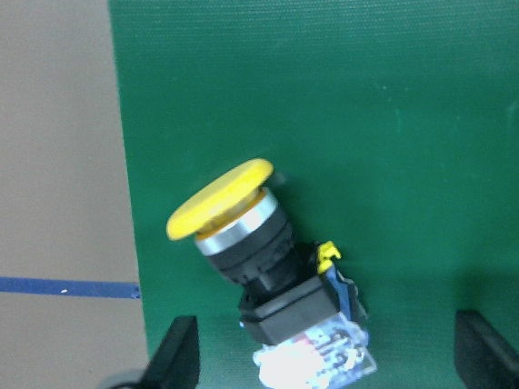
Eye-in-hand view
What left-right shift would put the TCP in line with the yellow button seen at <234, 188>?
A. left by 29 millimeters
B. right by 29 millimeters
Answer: A
